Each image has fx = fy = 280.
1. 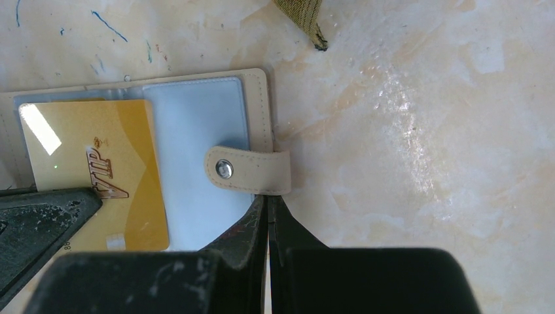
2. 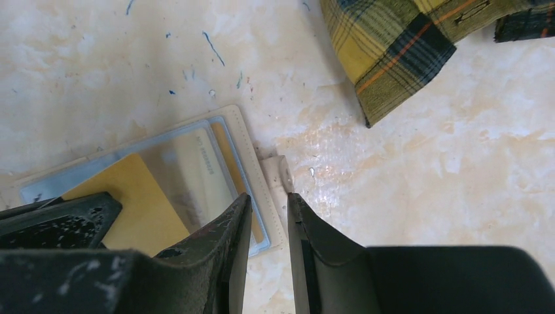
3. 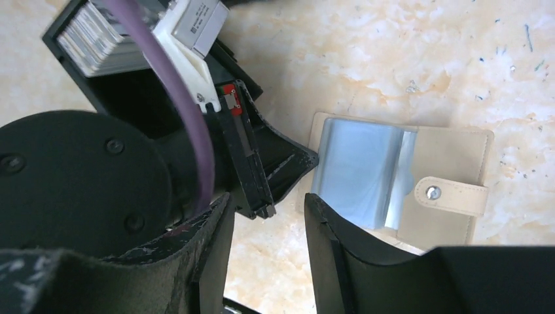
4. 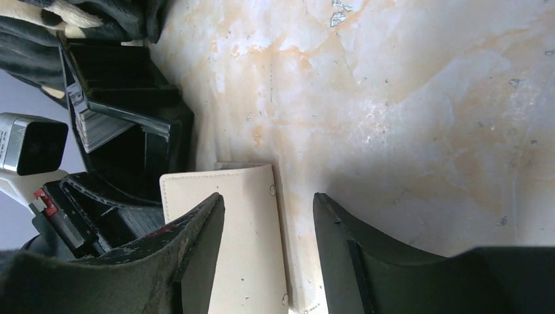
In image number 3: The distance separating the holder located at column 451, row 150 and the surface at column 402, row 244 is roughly 4 inches.
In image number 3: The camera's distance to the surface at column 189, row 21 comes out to 6 inches.
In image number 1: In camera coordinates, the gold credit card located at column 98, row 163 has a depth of 6 inches.
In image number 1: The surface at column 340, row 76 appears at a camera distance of 5 inches.
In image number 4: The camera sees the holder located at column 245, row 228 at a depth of 7 inches.
